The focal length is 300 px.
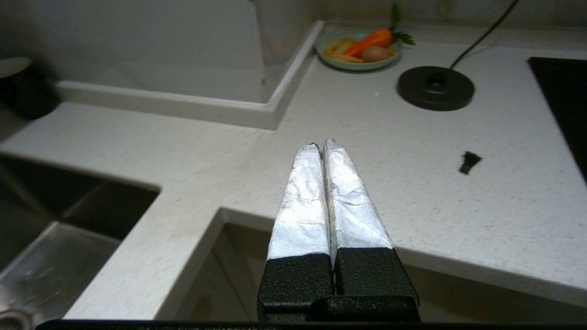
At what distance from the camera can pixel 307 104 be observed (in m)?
0.569

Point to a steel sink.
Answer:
[55,256]

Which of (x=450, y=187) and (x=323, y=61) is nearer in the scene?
(x=450, y=187)

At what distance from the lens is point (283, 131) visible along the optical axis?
1.704 ft

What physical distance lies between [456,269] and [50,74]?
2.596ft

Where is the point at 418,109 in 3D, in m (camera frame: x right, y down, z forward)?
(0.223, -0.109, 0.531)

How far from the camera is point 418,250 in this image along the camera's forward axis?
35.2 cm

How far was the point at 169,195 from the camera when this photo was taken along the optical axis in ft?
1.412

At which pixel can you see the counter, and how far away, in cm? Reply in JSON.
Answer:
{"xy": [412, 193], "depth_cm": 40.8}

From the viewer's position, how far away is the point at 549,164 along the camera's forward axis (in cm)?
41.9

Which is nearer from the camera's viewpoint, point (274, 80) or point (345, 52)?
point (274, 80)

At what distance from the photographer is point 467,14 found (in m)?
0.672

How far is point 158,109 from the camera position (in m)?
0.561

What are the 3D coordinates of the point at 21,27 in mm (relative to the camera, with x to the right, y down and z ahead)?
(-487, -255, 527)

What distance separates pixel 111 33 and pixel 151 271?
399mm

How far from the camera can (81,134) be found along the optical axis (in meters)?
0.547

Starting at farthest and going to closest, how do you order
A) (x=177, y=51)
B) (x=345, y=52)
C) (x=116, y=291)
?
(x=345, y=52) → (x=177, y=51) → (x=116, y=291)

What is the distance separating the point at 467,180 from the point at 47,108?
76.5 cm

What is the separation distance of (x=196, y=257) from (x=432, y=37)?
0.702 m
